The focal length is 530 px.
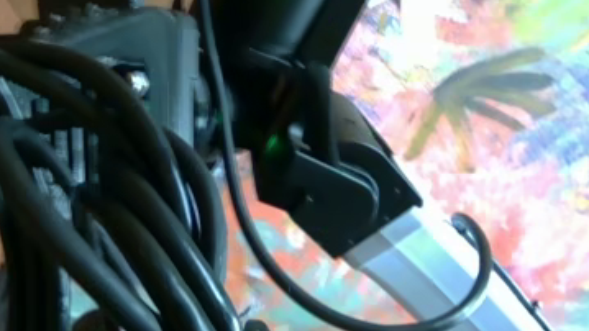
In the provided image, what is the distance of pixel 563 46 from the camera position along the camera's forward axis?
0.96 meters

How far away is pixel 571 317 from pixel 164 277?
161.9 cm

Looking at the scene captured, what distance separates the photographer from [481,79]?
97.3 cm

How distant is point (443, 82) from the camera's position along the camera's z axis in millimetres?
961

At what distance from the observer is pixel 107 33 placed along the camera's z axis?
0.13 metres

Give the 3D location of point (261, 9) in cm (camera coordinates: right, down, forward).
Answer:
(-1.5, -7.0, 23.6)

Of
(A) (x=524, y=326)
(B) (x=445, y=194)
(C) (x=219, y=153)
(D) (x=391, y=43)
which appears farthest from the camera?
(B) (x=445, y=194)

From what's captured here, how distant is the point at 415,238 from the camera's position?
0.30 metres

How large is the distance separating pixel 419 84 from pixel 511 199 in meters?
0.38

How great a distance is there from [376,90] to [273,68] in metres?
0.71

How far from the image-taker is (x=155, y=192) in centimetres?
8.5

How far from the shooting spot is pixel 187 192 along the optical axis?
89 millimetres

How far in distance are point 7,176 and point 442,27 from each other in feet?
2.93

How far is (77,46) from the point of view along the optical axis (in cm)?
12.5

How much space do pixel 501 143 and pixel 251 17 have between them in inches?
36.47

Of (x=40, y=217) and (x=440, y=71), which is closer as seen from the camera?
(x=40, y=217)

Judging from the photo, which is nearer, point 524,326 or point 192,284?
point 192,284

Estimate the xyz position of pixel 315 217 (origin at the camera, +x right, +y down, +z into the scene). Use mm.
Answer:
(10, 26, 272)

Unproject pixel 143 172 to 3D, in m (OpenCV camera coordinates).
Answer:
(-0.026, 0.001, 0.087)

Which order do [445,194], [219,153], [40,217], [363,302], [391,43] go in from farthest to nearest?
[363,302] > [445,194] > [391,43] > [219,153] > [40,217]

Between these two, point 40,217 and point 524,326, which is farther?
point 524,326

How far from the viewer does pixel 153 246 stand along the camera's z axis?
0.08 m

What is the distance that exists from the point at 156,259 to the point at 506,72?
988 millimetres
